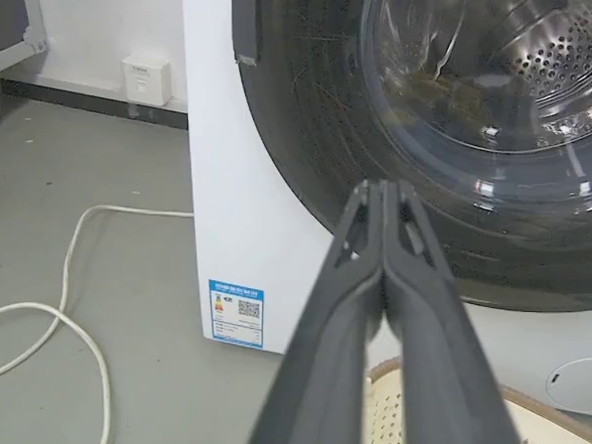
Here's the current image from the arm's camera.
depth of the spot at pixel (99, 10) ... 109.0 cm
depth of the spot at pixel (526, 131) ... 43.3 cm
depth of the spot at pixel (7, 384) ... 68.9 cm
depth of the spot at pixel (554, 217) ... 41.2 cm
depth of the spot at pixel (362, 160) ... 43.8 cm
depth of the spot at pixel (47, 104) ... 128.5 cm
